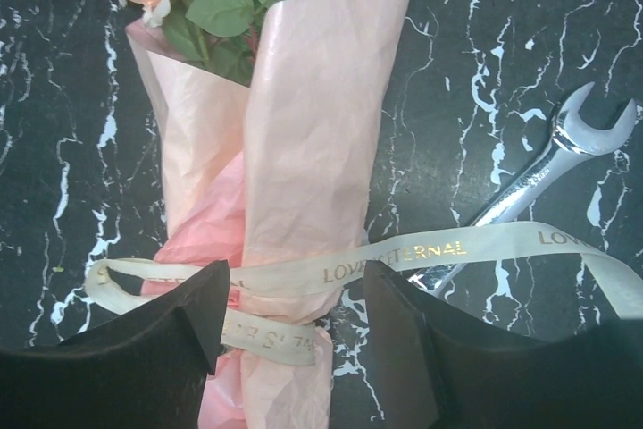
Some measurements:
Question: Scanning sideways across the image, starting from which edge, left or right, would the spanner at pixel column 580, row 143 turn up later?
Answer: Left

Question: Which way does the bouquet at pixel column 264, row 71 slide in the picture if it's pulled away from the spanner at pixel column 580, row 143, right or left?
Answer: Left

